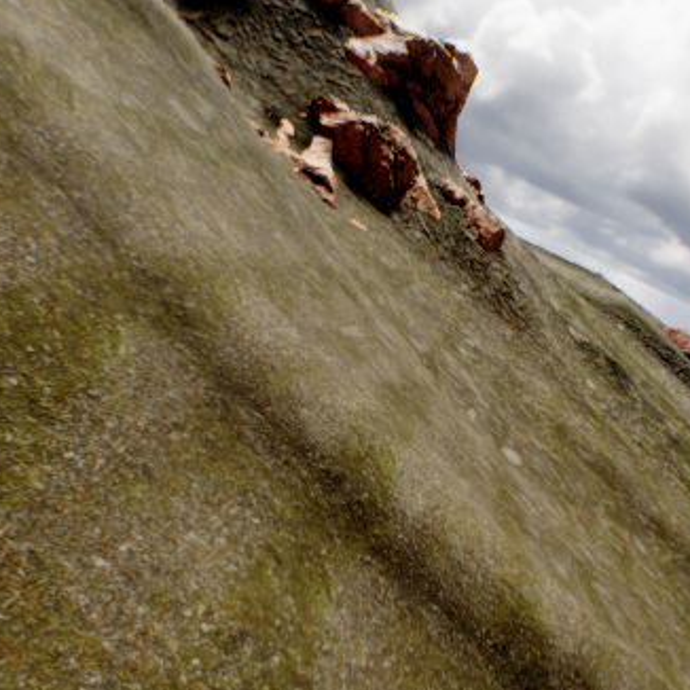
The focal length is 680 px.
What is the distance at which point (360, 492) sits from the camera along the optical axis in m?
8.85

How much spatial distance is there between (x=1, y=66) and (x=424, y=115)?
36184mm

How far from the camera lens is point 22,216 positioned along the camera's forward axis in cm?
751

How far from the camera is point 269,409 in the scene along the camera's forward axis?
28.2ft

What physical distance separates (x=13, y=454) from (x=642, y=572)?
2259cm

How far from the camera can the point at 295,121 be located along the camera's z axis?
1350 inches

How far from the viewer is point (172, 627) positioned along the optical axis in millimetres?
5615

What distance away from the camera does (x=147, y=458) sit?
6704 mm

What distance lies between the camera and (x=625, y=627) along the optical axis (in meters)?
15.4

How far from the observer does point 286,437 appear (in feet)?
27.7

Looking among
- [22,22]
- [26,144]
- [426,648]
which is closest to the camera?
[426,648]

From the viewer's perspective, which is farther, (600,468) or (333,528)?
(600,468)

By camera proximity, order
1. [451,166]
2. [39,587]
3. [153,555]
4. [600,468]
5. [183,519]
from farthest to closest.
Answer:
[451,166] > [600,468] > [183,519] > [153,555] > [39,587]

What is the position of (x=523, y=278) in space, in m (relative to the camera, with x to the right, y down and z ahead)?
(11.31, -4.05, 41.44)

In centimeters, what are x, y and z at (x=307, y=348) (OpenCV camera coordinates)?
(-49, 9, 1056)

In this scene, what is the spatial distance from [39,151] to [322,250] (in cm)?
1024

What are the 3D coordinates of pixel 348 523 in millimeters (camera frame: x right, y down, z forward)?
(79, 2217, 8232)

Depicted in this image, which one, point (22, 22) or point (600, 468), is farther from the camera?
point (600, 468)

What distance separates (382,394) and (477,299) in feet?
77.4

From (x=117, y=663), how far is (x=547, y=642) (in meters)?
6.53

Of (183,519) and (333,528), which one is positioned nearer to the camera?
(183,519)

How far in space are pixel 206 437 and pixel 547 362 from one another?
1211 inches

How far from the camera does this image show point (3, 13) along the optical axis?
10374 mm
